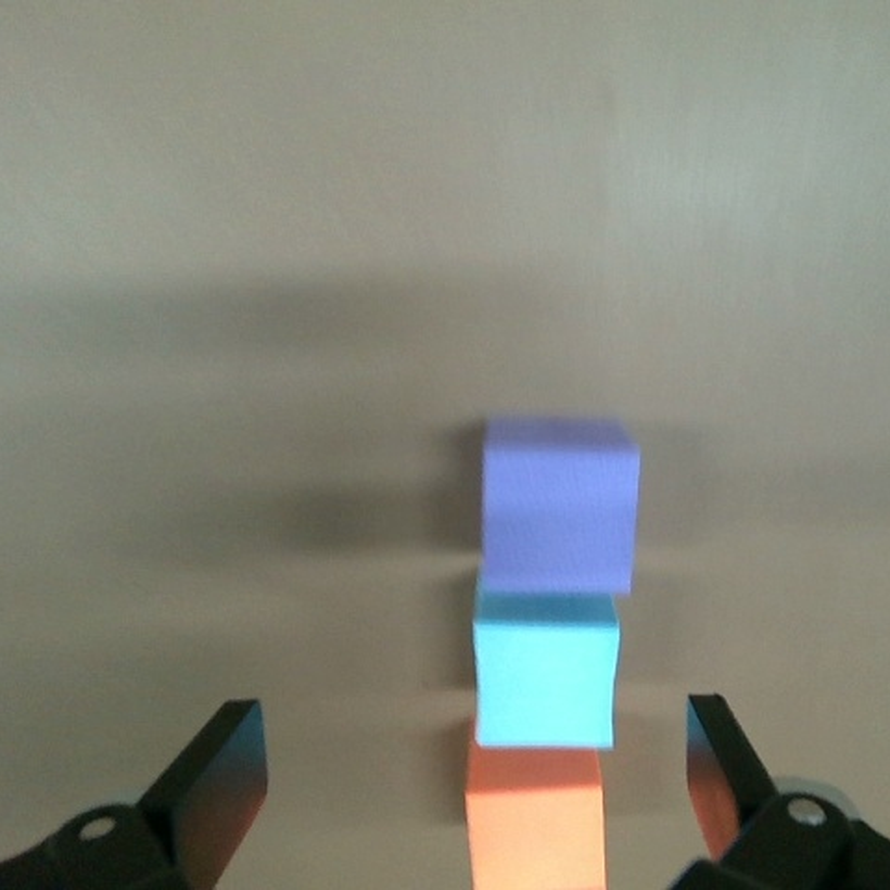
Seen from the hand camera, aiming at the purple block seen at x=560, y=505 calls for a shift up.
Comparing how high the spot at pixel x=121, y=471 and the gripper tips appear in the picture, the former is higher.
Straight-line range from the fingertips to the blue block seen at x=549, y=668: 5.9 inches.
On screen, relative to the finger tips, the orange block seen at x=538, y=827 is lower.
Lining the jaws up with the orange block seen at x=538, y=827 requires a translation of 0.8 inches to the right and 5.3 inches down.
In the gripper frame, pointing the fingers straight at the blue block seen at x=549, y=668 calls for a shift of 0.9 inches to the right and 2.0 inches down.
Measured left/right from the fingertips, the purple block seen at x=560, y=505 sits 1.0 inches to the right.
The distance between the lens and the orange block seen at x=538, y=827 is 13.0 inches.
